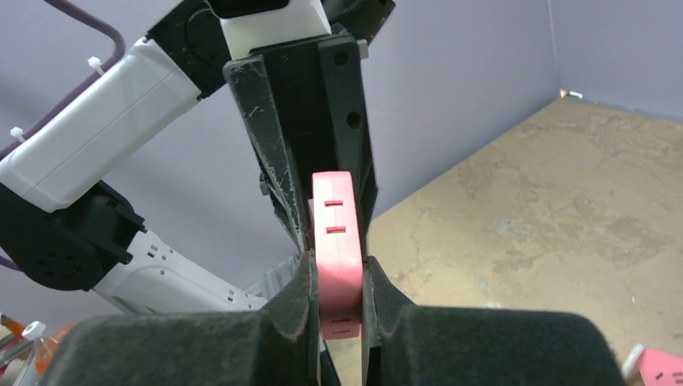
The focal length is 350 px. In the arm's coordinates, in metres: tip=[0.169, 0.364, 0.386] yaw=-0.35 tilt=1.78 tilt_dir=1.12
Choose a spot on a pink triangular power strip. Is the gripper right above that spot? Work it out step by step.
Pink triangular power strip: pixel (660, 366)
Spot straight below the gripper: (343, 259)
Error right in the image ≈ 0.175 m
Error up in the image ≈ 0.082 m (measured in the arm's xy plane; from this camera angle, the point appears below the landing spot)
Image right, in the arm's axes = (cos(yaw), sin(yaw)) = (cos(-0.35), sin(-0.35)) = (0.939, -0.343)
Image up, in the arm's axes = (-sin(yaw), cos(yaw)) = (0.343, 0.939)
Move = error right * image right + error up * image up = 0.175 * (0.939, -0.343) + 0.082 * (0.343, 0.939) = (0.192, 0.017) m
Target = tip + move = (0.169, 0.364) + (0.192, 0.017) = (0.361, 0.381) m
Length of the move = sqrt(0.192^2 + 0.017^2) = 0.193 m
Lined up (within 0.02 m)? 0.193 >= 0.02, so no
